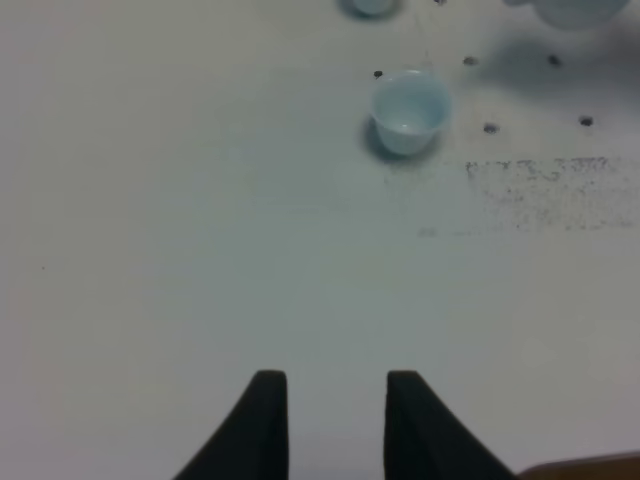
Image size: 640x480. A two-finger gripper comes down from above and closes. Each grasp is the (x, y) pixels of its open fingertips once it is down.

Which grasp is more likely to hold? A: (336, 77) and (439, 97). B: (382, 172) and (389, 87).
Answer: B

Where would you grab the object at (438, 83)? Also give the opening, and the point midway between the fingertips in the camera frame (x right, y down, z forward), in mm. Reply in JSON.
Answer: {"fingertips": [[351, 121], [460, 140]], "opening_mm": 78, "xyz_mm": [56, -79, 427]}

